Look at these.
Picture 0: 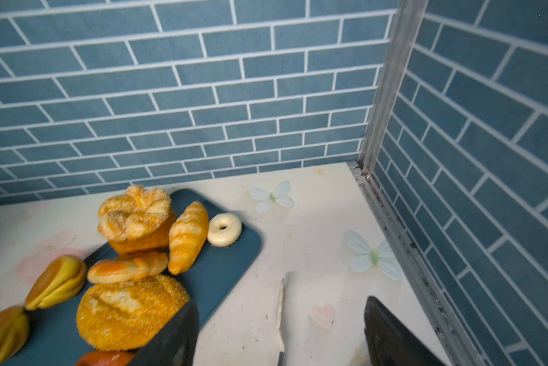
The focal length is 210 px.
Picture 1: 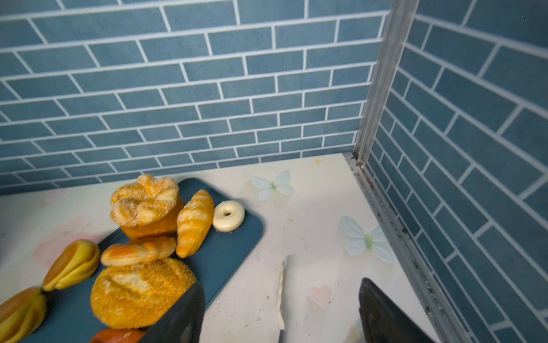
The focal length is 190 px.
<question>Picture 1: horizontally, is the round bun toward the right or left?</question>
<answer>Left.</answer>
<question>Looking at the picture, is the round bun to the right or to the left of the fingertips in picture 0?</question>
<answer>Left.</answer>
